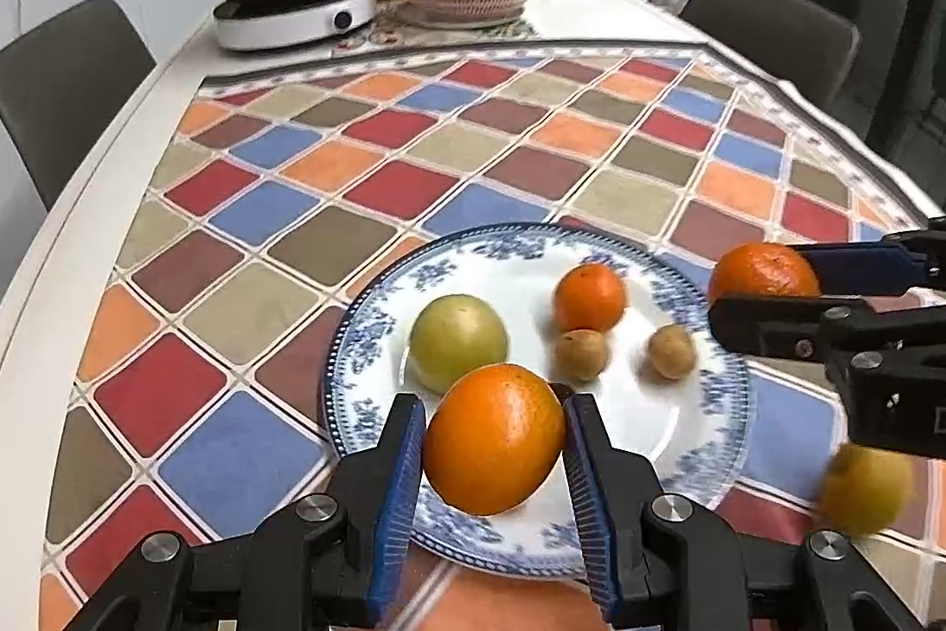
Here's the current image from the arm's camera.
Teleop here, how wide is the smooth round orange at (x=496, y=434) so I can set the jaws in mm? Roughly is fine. 28 mm.
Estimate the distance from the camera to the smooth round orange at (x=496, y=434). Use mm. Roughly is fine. 106 mm.
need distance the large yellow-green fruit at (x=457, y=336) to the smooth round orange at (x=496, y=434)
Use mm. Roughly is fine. 136 mm.
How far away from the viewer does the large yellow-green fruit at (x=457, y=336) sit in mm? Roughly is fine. 240 mm.
